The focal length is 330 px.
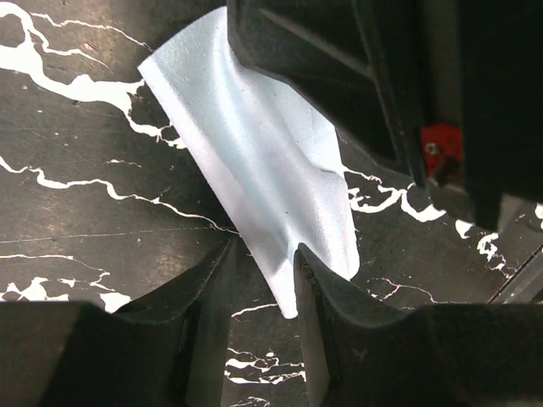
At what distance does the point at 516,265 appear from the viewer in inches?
9.10

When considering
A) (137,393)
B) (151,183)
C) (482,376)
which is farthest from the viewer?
(151,183)

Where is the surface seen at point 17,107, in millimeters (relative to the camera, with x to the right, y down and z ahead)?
(-84, -33, 111)

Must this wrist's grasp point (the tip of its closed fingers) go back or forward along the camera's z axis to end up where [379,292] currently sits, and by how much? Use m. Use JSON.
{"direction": "forward", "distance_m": 0.055}

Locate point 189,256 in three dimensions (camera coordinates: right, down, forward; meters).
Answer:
(-0.035, 0.024, 0.156)

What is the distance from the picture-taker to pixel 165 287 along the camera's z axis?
0.299 feet

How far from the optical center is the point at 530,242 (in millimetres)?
223

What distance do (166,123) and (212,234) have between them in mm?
54

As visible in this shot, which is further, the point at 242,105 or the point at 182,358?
the point at 242,105

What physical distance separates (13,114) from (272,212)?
10.3cm

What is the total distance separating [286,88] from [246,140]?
2.5 cm

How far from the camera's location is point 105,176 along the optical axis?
0.129 meters

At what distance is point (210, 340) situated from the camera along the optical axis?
8.9cm

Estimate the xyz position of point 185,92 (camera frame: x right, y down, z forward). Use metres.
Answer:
(-0.029, -0.041, 0.120)

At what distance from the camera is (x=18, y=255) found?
0.134 m

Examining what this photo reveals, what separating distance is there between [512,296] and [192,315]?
28.1cm

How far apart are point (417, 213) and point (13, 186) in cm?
18.7

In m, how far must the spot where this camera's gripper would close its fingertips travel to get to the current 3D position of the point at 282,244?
0.014

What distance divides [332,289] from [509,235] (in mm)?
186

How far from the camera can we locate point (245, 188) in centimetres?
14.2

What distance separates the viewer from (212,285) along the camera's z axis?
93 mm

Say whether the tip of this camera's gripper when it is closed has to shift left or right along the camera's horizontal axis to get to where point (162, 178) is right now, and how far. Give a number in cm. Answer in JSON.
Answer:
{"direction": "left", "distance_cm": 4.0}

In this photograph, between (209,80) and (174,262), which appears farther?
(174,262)

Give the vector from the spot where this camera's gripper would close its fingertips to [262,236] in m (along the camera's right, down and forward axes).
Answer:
(0.001, -0.004, 0.005)

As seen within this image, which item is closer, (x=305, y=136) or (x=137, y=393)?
(x=137, y=393)

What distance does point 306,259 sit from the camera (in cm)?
11.5

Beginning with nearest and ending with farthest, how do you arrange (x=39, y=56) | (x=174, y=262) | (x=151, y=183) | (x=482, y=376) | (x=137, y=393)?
(x=482, y=376) < (x=137, y=393) < (x=39, y=56) < (x=151, y=183) < (x=174, y=262)
